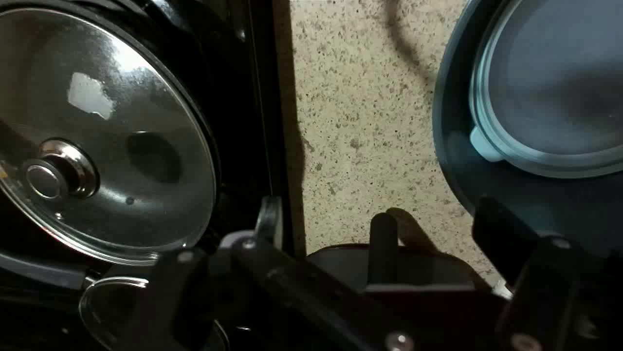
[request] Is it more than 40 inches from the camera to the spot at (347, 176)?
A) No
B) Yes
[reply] A) No
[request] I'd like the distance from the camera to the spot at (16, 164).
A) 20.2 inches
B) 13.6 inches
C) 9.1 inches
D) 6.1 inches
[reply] B) 13.6 inches
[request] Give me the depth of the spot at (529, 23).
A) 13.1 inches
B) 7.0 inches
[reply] A) 13.1 inches
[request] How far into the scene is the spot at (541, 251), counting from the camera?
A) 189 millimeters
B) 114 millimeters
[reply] B) 114 millimeters
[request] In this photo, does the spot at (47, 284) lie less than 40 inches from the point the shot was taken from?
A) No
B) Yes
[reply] B) Yes
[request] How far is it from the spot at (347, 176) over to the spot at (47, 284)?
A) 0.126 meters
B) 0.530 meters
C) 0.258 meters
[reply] B) 0.530 meters
